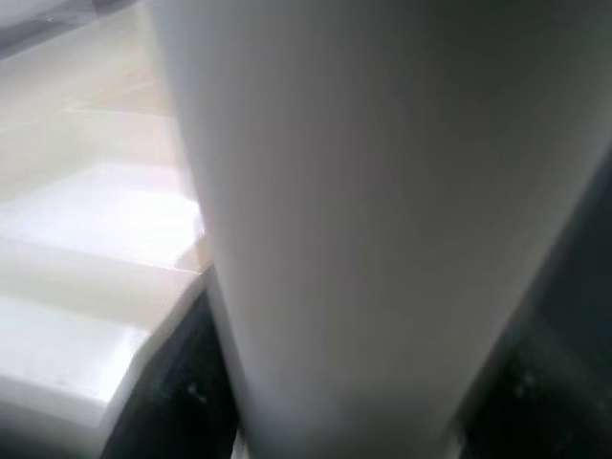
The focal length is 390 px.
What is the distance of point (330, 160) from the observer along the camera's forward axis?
0.047 metres

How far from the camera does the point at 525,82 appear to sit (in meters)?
0.042

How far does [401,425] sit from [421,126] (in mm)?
44

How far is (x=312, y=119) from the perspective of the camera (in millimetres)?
46

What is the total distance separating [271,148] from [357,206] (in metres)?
0.013

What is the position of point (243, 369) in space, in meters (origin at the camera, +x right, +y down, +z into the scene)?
(-0.010, 0.022, 0.059)

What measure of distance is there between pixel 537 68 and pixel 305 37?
0.026 metres

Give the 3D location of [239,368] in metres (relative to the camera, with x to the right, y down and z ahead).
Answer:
(-0.010, 0.022, 0.059)

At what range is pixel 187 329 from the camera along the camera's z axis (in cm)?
6.1

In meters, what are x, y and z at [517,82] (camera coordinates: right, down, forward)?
(0.023, -0.016, 0.042)

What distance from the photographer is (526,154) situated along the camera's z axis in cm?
4.5

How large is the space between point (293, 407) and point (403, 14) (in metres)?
0.054

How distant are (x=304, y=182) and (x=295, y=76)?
0.013 meters

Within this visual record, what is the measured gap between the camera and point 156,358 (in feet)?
0.192

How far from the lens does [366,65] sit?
43 millimetres

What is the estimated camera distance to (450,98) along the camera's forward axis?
0.043 m

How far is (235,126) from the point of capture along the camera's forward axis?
5.0cm
